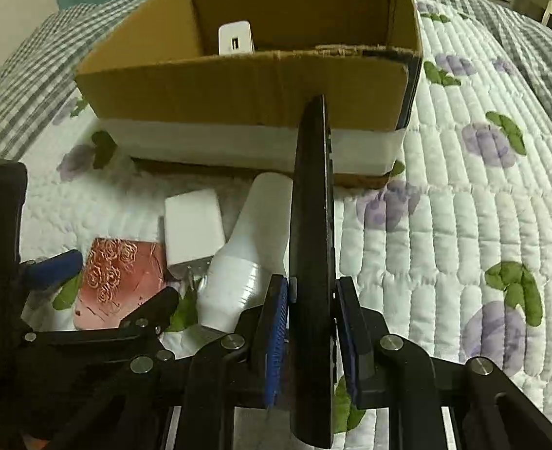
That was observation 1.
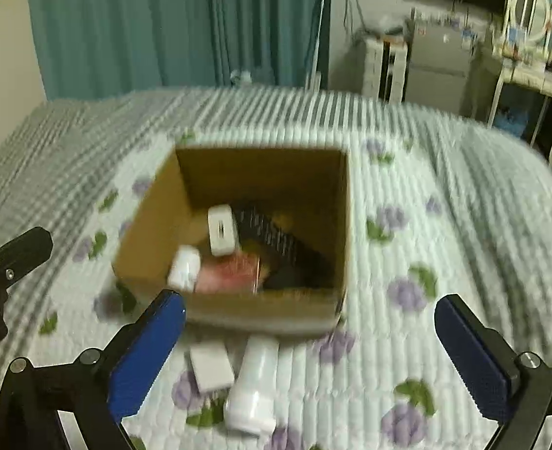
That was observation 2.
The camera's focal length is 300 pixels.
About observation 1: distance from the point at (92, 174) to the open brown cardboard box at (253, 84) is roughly 184 millimetres
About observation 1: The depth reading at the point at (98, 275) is 184 millimetres.
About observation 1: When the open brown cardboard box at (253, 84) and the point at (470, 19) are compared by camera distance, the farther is the point at (470, 19).
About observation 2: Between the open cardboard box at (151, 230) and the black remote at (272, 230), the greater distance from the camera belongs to the black remote.
